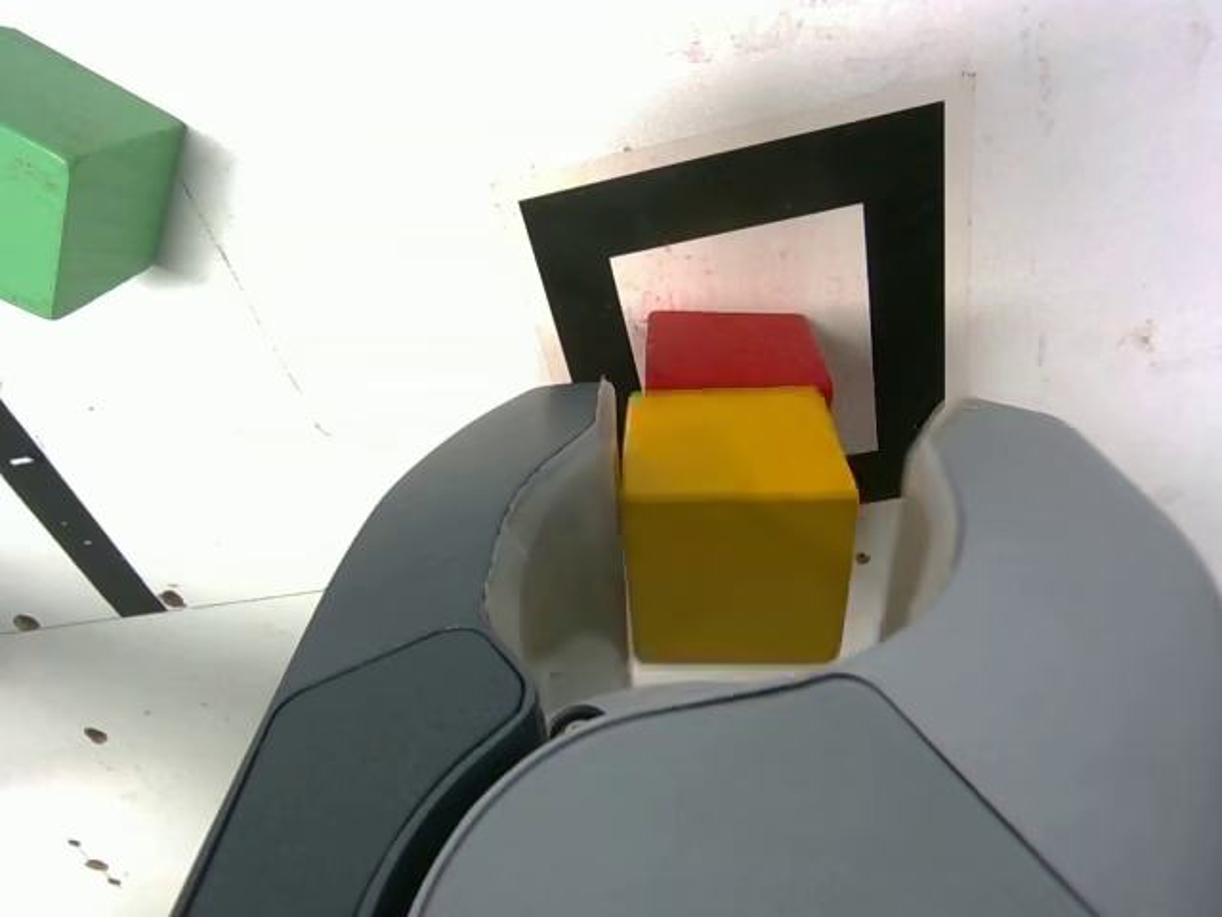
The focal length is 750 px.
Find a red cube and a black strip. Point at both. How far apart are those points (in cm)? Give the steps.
Red cube: pixel (694, 348), depth ~ 17.3 cm
Black strip: pixel (35, 482), depth ~ 23.9 cm
Difference in the image plane ~ 20.8 cm
Depth difference = 23.9 - 17.3 = 6.6 cm
Distance = sqrt(difference in the image plane**2 + depth difference**2) = sqrt(20.8**2 + 6.6**2) = 21.8 cm
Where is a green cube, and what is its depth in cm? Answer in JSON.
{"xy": [86, 151], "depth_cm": 14.7}
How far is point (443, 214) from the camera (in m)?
0.18
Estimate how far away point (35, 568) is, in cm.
26.1
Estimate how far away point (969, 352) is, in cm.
19.3
